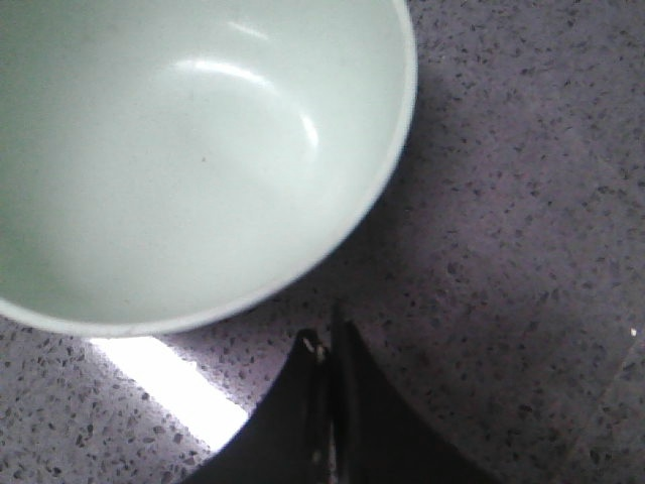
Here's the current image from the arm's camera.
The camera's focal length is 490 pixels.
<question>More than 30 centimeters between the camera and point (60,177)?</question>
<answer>no</answer>
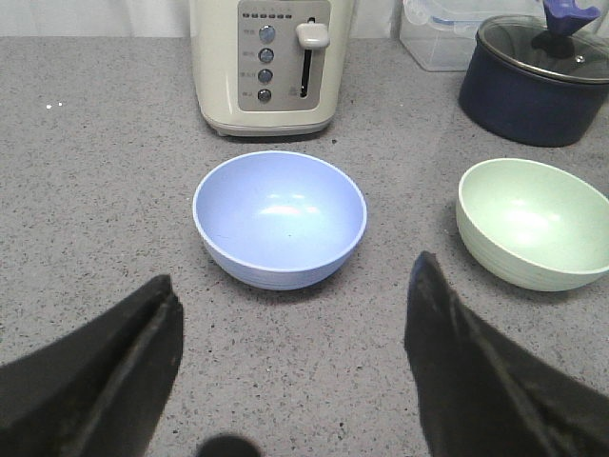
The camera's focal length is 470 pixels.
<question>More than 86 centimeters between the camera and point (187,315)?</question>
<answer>no</answer>
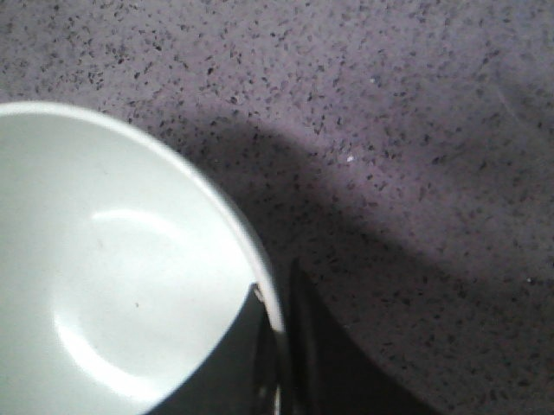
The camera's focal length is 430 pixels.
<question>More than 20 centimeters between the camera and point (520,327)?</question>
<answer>no</answer>
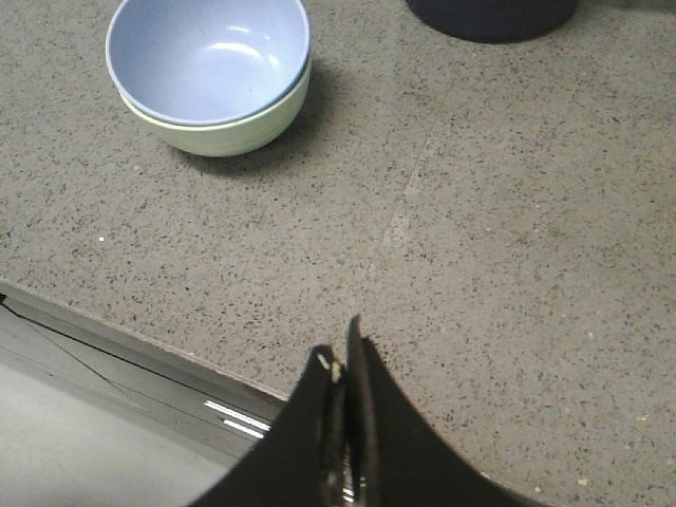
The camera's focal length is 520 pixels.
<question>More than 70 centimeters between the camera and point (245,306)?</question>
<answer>no</answer>
